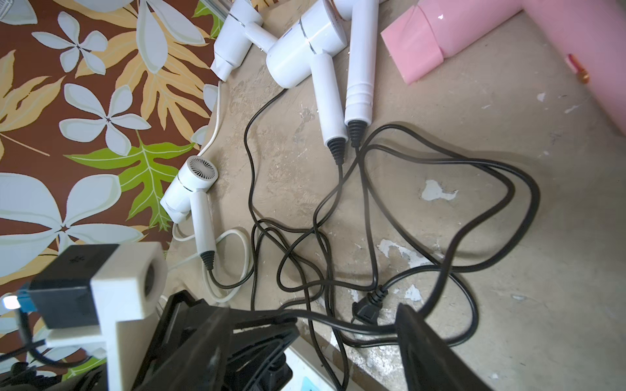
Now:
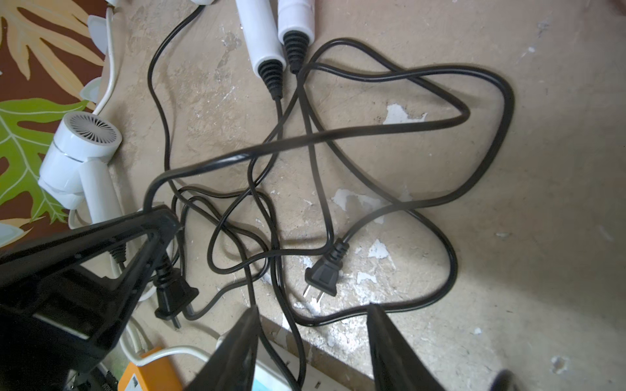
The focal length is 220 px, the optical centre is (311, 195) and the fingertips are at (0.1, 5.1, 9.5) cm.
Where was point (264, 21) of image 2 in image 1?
[335, 111]
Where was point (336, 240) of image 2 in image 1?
[379, 286]
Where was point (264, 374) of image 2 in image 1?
[316, 377]
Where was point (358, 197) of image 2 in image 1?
[398, 248]
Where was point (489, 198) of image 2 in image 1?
[508, 266]
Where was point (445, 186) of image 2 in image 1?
[471, 250]
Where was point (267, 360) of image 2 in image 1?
[318, 366]
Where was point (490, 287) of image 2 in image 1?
[506, 340]
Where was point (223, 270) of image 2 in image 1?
[287, 288]
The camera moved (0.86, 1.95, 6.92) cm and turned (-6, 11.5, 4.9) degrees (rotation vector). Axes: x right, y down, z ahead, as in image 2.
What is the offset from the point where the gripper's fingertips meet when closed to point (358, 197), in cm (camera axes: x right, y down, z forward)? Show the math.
Match in image 1: (398, 248)
Lens distortion: small, but non-square pixels can throw off triangulation
Depth by eye ≈ 18.2 cm
Right of the camera = (x − centre x) × depth / focal length = (358 − 311) × 18.2 / 220 = 3.9 cm
Down from the camera = (y − centre y) × depth / focal length = (197 − 195) × 18.2 / 220 = 0.2 cm
From the fingertips = (right, down, depth) − fingertips = (3.9, 0.2, 18.2) − (0.1, 5.1, 9.5) = (3.8, -4.9, 8.7) cm
Between the fingers? no
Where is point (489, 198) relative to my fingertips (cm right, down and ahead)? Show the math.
Match in image 1: (508, 266)
Lens distortion: small
With the camera's turn undone = (508, 266) rotated by (6, -11.5, -4.9) degrees = (440, 221)
Disparity in x = 440 − 489 = -49 px
Pixels from centre = 440 − 311 = 129 px
Depth = (focal length × move right − pixels from centre × move ahead) / disparity = (220 × 0.86 − 129 × 6.92) / (-49) = (189.2 − 892.68) / (-49) = -703.48 / (-49) = 14.4 cm
Right of the camera = (x − centre x) × depth / focal length = (489 − 311) × 14.4 / 220 = 11.7 cm
Down from the camera = (y − centre y) × depth / focal length = (198 − 195) × 14.4 / 220 = 0.2 cm
From the fingertips = (right, down, depth) − fingertips = (11.7, 0.2, 14.4) − (0.1, 5.1, 9.5) = (11.6, -4.9, 4.9) cm
Between the fingers? no
